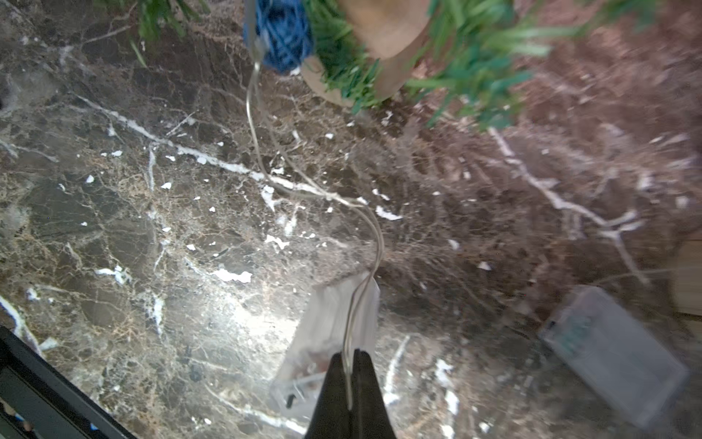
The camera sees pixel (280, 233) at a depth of 20.4 cm.
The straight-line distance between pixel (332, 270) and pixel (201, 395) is 13.7 cm.
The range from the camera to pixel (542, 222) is 19.7 cm.
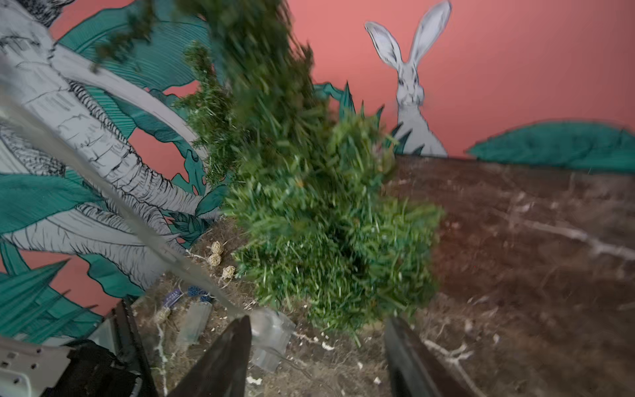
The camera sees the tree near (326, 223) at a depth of 18.6 cm.
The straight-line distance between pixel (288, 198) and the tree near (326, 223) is 4.0 cm.
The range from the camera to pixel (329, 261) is 19.5 cm.
